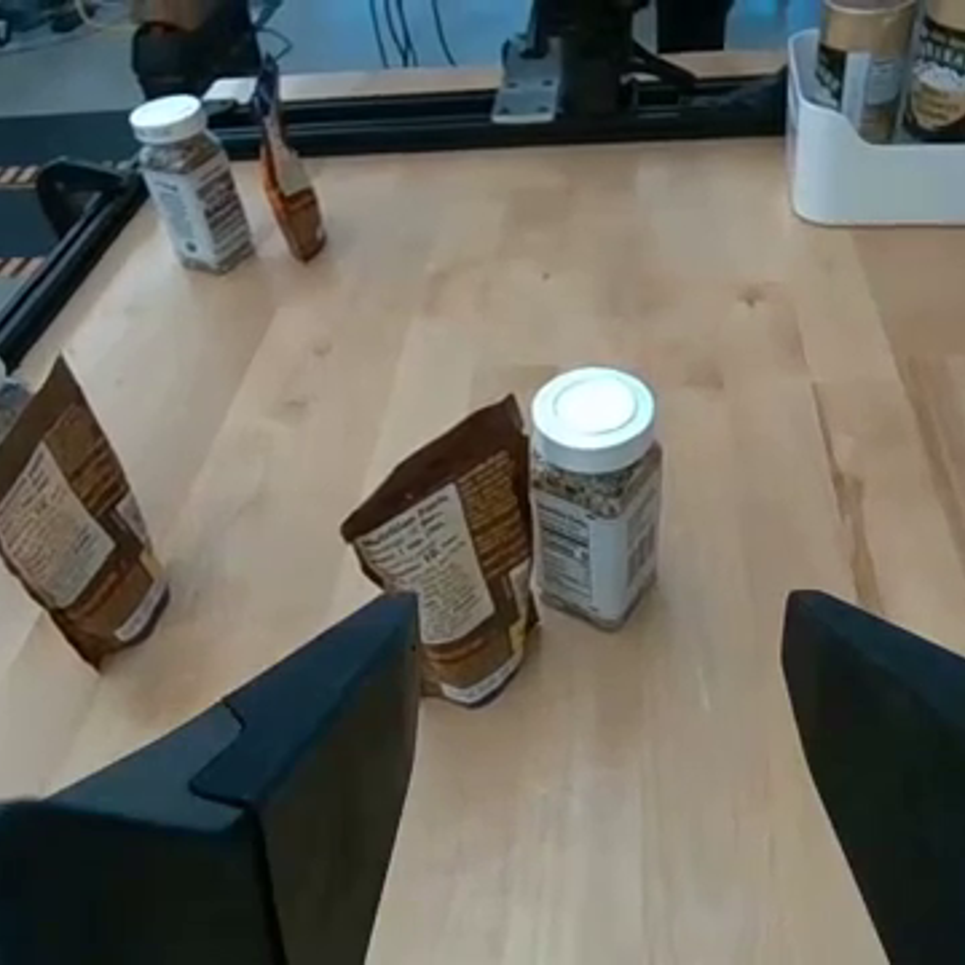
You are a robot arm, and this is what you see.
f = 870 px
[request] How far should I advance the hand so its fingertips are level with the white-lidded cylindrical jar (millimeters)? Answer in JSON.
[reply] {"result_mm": 201}
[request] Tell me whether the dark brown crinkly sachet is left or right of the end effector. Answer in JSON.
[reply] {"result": "left"}
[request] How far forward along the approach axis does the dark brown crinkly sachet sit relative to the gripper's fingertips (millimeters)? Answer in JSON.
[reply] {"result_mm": 184}
